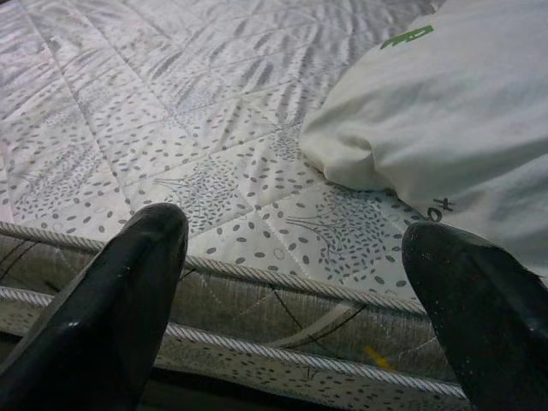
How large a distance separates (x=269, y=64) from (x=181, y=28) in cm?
22.9

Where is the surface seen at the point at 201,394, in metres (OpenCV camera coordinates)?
(-0.092, 0.233, 0.421)

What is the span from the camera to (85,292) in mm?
60

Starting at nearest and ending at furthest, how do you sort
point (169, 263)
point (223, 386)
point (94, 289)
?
point (94, 289), point (169, 263), point (223, 386)

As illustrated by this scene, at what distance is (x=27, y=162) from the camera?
1.239 ft

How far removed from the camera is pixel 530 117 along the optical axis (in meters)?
0.239

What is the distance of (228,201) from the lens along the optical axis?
0.334 metres

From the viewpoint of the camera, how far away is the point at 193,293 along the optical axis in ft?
0.942

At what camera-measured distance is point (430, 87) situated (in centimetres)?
28.1

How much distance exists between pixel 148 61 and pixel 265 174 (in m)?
0.339

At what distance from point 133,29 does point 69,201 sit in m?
0.468

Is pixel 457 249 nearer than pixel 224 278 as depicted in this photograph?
Yes

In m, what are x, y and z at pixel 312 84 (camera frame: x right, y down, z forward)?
(0.051, -0.173, 0.502)

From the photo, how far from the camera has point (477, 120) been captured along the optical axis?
257 millimetres

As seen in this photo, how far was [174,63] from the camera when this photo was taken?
550mm

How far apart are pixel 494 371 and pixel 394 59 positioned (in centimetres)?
31.0

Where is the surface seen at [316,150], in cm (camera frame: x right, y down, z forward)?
(3.9, -5.2, 34.0)

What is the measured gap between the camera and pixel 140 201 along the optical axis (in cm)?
33.4

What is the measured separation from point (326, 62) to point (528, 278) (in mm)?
542

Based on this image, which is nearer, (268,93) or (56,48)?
(268,93)

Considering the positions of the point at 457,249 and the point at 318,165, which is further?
the point at 318,165

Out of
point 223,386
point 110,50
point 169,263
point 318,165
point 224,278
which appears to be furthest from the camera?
point 110,50

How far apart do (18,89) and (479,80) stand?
0.577m
